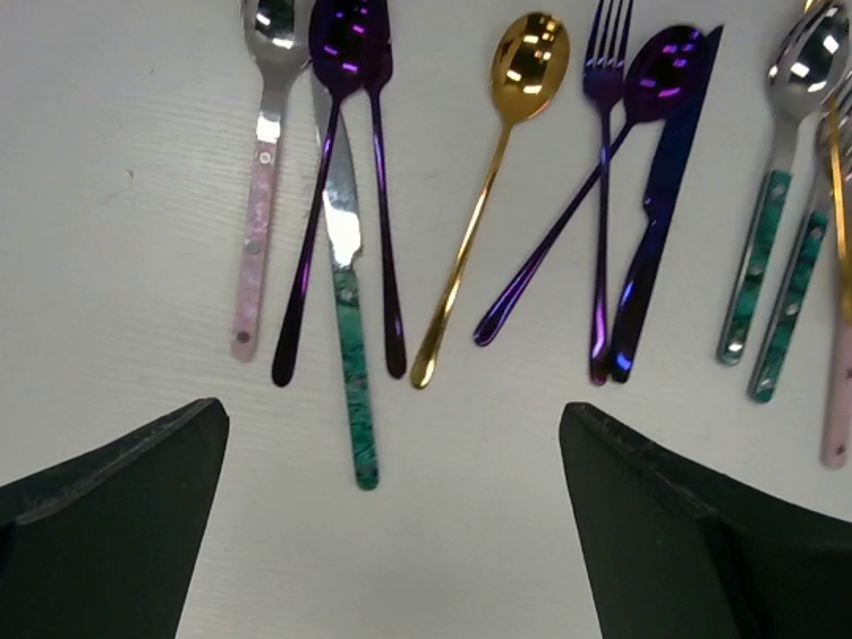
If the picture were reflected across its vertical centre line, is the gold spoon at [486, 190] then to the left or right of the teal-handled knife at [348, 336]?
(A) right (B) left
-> (B)
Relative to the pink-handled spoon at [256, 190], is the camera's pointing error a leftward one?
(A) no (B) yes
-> (A)
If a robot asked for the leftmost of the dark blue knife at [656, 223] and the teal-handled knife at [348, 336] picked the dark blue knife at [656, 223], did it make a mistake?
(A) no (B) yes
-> (B)
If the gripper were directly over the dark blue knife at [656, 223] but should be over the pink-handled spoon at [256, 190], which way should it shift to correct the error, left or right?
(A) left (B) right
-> (A)
